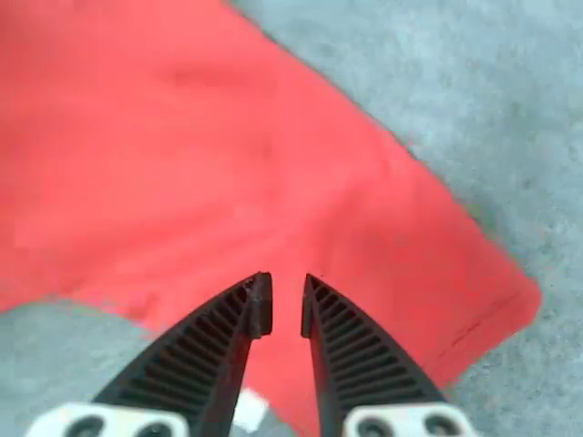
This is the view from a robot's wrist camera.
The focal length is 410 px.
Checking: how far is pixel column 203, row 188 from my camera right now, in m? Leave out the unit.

0.191

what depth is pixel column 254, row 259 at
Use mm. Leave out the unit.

202

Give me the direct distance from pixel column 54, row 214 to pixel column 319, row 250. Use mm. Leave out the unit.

123

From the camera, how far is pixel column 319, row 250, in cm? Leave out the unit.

20.5

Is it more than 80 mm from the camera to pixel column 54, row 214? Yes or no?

yes

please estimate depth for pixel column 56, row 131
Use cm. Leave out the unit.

17.8

